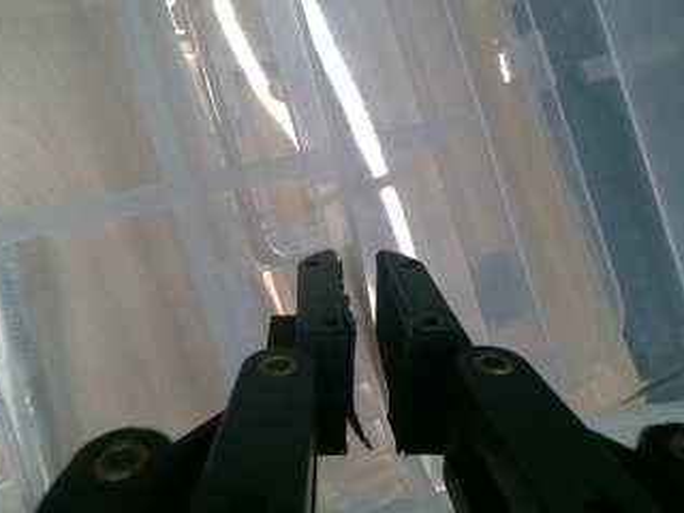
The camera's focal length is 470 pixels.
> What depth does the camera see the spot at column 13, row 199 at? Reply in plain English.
The depth is 22 cm.
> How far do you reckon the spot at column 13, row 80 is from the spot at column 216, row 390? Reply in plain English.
19 cm or so.
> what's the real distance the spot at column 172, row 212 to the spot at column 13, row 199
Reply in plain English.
It comes to 7 cm.
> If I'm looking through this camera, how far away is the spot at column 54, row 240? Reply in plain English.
Around 22 cm.
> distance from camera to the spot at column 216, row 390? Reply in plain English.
The camera is 24 cm from the spot at column 216, row 390.
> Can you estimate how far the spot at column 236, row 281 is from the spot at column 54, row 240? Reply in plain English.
Approximately 9 cm.
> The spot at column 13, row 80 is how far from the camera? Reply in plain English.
Around 22 cm.
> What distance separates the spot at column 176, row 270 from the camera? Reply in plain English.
Estimated at 24 cm.
